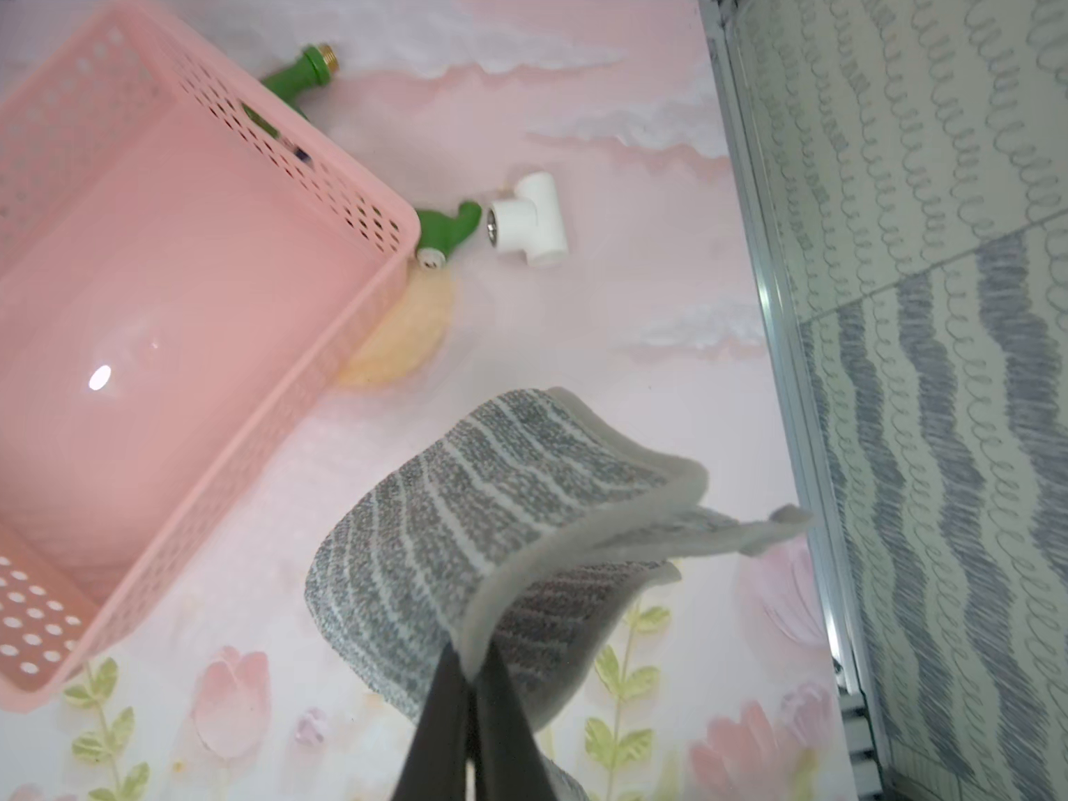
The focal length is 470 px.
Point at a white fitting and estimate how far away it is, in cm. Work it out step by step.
Location: (525, 225)
Edges: (517, 184), (533, 266)
Span in the image = √((533 - 517)² + (266 - 184)²) = 84 px
Actual span ≈ 6.8 cm
Depth = focal length × actual span / span in the image = 470 × 6.8 / 84 = 38.0 cm
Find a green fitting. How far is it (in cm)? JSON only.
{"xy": [447, 231], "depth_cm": 38.6}
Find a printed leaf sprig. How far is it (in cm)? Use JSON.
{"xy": [614, 748], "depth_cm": 35.0}
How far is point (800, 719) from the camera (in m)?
0.369
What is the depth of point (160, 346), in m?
0.367
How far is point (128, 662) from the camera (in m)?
0.328
